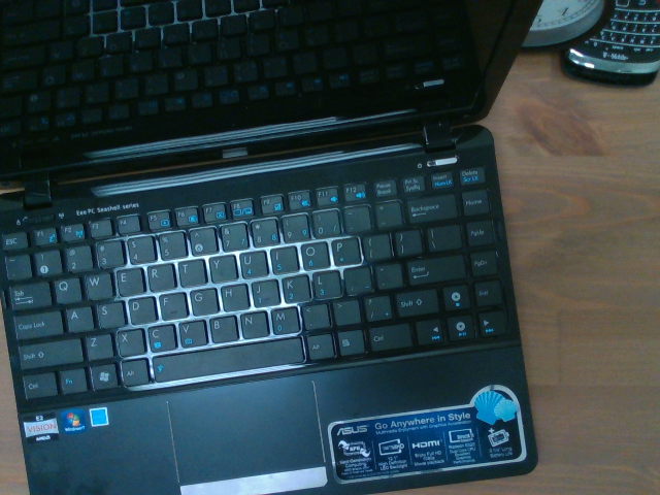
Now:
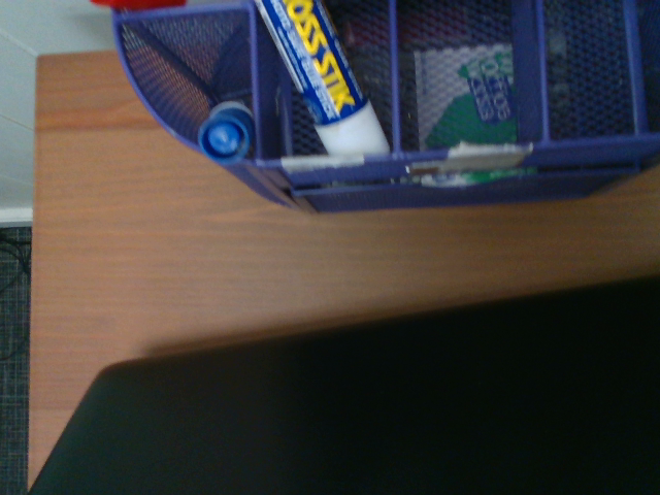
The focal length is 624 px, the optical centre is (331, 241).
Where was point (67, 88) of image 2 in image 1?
out of view
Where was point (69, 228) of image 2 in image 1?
out of view
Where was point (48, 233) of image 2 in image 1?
out of view
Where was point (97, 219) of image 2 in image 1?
out of view
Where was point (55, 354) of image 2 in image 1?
out of view
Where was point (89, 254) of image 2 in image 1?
out of view
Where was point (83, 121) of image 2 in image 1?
out of view
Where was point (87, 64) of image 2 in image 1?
out of view
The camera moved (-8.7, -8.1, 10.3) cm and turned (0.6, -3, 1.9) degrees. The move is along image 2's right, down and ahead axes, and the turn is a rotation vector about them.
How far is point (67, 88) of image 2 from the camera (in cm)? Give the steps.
Same point in image 1: out of view, so can't triangulate
Estimated depth ~ 31.2 cm
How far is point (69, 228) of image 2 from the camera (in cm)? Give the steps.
Same point in image 1: out of view, so can't triangulate
Estimated depth ~ 30.6 cm
